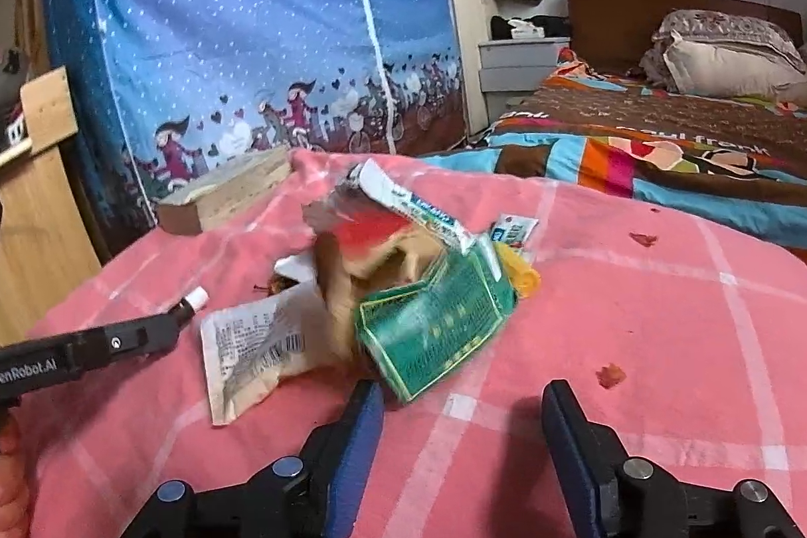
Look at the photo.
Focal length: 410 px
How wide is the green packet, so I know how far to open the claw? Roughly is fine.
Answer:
30 mm
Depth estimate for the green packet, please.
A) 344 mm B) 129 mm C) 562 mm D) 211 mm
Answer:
B)
